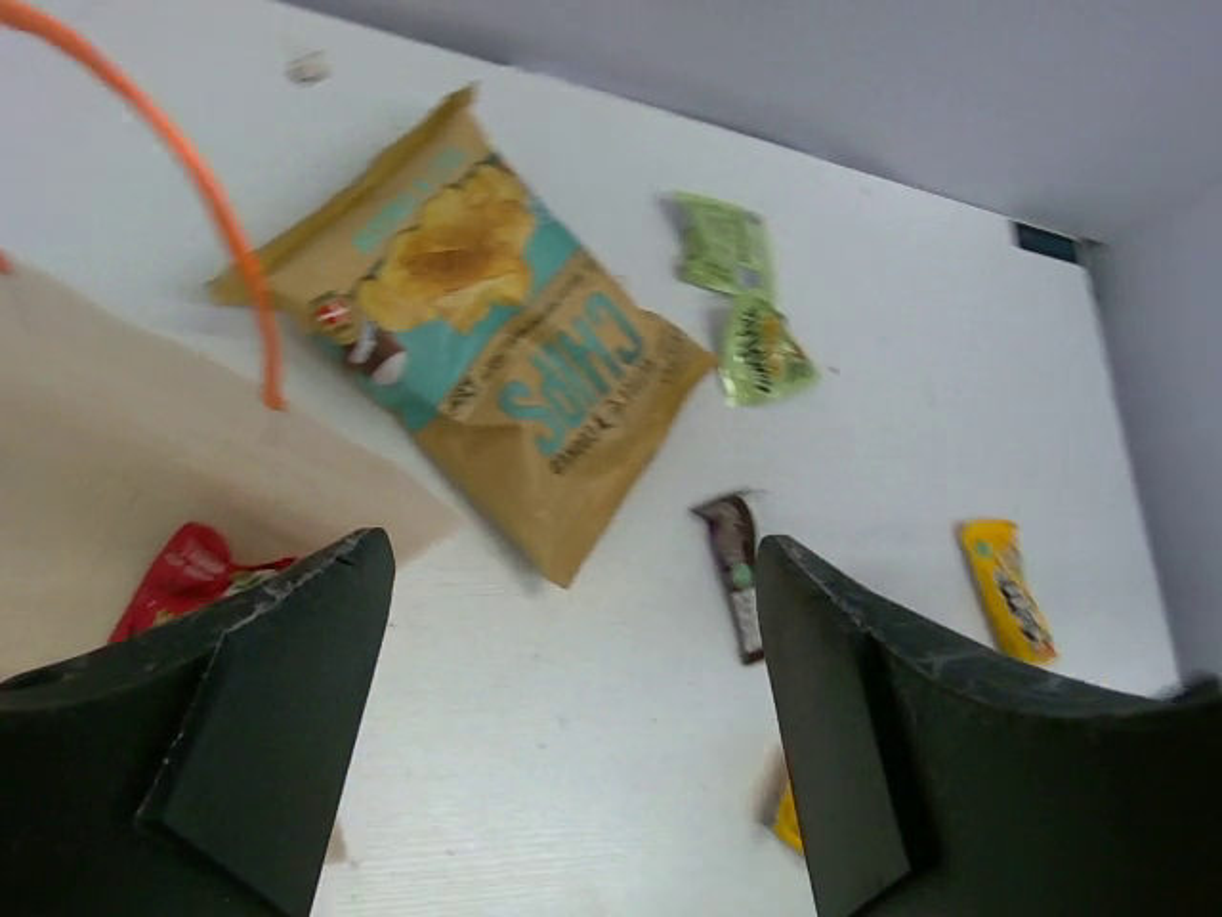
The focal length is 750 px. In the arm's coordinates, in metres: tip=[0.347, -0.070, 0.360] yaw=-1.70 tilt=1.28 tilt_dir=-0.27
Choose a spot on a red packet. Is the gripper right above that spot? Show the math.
Red packet: at (193, 572)
Spot straight below the gripper: (343, 678)
Gap right in the picture ~ -0.087 m
Gap up in the picture ~ 0.048 m
Picture right, in the arm's axes = (cos(yaw), sin(yaw)) = (cos(-1.70), sin(-1.70)) = (-0.129, -0.992)
Picture up, in the arm's axes = (-sin(yaw), cos(yaw)) = (0.992, -0.129)
Move = gap right * picture right + gap up * picture up = -0.087 * (-0.129, -0.992) + 0.048 * (0.992, -0.129) = (0.059, 0.080) m
New position = tip + move = (0.347, -0.070) + (0.059, 0.080) = (0.406, 0.010) m
Distance to move = sqrt(0.059**2 + 0.080**2) = 0.099 m
Lined up (within 0.02 m)? 0.099 >= 0.02, so no
